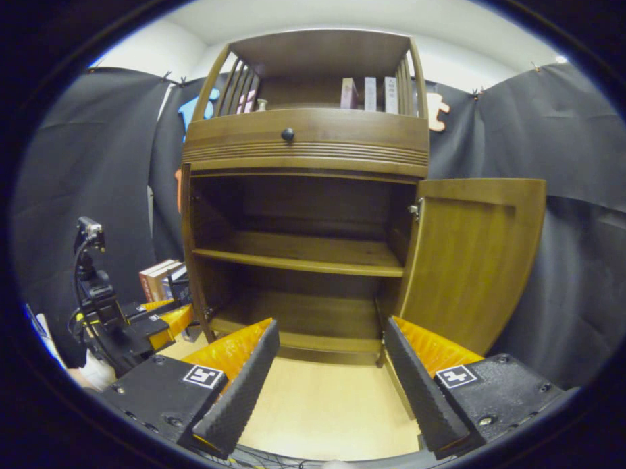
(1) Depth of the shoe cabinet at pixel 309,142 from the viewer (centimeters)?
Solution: About 40.8 cm
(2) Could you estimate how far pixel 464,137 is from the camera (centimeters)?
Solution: About 84.0 cm
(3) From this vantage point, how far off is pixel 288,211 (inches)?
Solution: About 32.6 in
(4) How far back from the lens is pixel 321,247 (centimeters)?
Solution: About 62.5 cm
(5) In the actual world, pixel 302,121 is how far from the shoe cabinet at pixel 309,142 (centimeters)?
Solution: About 6.3 cm
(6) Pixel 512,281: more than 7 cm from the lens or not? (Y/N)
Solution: Y
